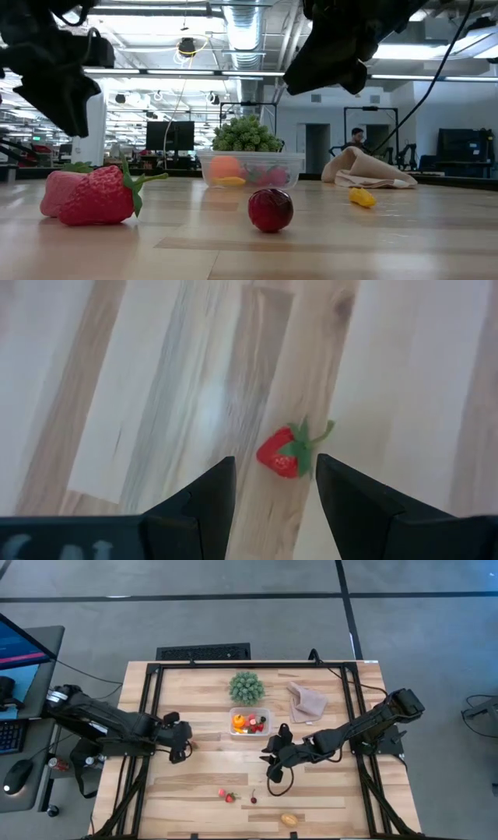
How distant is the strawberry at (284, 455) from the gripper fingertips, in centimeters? 5.8
